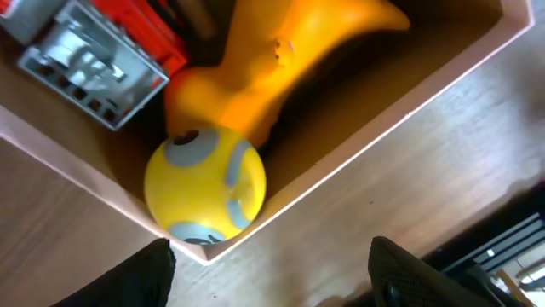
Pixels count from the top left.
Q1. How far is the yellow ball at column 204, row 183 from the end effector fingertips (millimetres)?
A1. About 42 millimetres

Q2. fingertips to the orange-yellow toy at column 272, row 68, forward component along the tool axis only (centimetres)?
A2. About 7 centimetres

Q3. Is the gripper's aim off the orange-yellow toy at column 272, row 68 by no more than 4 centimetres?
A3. No

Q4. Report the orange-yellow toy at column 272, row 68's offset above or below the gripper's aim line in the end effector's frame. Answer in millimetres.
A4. 50 millimetres up

